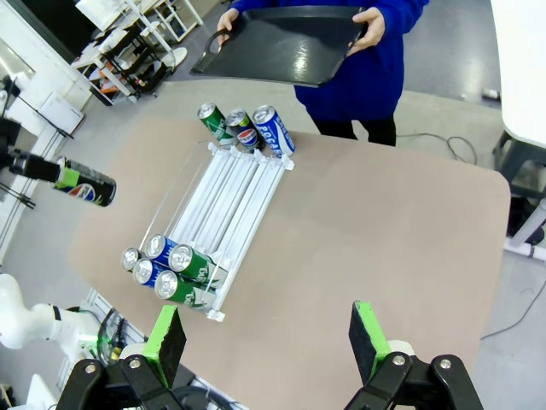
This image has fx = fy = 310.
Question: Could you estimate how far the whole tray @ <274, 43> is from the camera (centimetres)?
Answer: The camera is 61.7 cm from the whole tray @ <274, 43>.

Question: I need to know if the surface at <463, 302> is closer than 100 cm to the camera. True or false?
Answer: True

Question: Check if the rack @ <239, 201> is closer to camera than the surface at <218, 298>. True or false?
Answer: False

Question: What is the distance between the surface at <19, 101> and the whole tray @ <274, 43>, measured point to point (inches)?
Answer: Close to 150.7 in.

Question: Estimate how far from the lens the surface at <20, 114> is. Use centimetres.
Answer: 275.4 cm.

